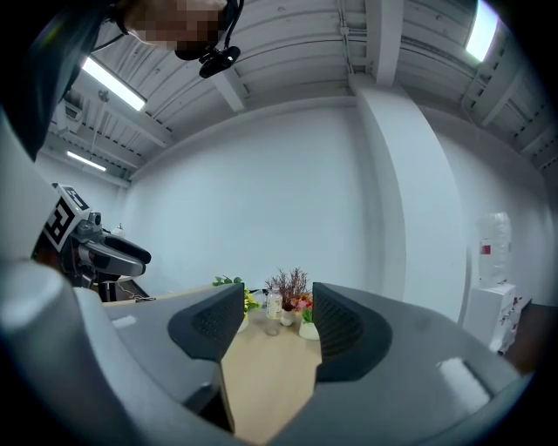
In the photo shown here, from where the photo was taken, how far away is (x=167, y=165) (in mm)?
2102

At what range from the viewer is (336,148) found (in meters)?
1.023

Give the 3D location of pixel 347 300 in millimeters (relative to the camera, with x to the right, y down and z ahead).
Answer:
(39, 44, 61)

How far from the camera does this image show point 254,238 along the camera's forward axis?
1113 mm

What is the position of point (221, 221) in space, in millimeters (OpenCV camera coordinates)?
(-553, 7, 1283)

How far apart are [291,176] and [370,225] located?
0.746 meters

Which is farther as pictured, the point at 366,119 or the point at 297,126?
the point at 297,126

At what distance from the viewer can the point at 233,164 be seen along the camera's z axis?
1.389 meters

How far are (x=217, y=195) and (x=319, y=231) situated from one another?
1.129 metres

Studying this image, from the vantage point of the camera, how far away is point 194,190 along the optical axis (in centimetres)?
157.0

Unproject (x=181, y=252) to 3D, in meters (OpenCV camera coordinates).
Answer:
(-1.202, 0.399, 1.445)

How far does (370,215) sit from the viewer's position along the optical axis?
0.842 m

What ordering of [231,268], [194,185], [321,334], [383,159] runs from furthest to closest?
[194,185] → [231,268] → [383,159] → [321,334]

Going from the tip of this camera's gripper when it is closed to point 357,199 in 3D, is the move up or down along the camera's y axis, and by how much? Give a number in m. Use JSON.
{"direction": "up", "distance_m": 0.219}

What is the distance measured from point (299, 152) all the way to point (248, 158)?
0.560 metres

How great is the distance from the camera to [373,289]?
0.735 metres

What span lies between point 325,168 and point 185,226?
1.741m

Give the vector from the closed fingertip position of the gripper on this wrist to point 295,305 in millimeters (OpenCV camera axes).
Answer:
(83, 284, 362)

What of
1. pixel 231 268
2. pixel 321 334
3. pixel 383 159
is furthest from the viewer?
pixel 231 268

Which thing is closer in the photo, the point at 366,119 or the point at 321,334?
the point at 321,334

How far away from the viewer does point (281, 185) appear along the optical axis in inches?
44.21

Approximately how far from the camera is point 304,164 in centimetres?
108.8

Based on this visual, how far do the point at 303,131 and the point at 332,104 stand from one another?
54.4cm

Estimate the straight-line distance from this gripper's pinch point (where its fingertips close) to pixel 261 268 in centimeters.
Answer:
99.4

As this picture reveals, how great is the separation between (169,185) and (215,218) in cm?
147.4

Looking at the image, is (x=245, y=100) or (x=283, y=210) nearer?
(x=283, y=210)

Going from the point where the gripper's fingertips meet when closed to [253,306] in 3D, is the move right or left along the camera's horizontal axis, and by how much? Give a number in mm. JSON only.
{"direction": "left", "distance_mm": 105}
